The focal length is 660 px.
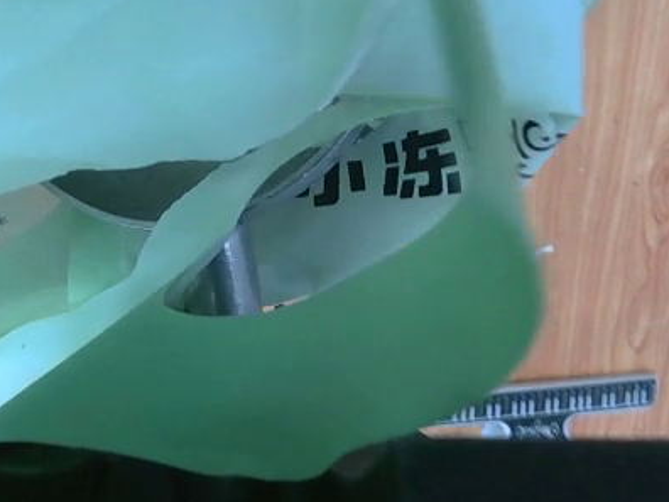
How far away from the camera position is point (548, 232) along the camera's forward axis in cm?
31.7

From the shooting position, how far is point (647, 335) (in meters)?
0.379

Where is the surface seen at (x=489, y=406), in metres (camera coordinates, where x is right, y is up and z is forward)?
(0.082, -0.083, 0.366)

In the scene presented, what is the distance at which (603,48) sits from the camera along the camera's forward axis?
0.268m

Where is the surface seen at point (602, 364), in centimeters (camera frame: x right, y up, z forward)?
(14.7, -6.3, 38.3)

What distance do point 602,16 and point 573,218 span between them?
9.4 centimetres

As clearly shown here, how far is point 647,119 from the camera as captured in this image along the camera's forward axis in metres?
0.294

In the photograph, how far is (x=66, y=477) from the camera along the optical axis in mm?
55

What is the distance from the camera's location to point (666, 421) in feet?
1.415

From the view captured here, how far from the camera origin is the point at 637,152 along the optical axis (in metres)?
0.303

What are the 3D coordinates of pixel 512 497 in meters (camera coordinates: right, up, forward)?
(0.009, -0.012, 0.034)

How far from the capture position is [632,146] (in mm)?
300

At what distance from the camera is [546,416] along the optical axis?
37.7 centimetres
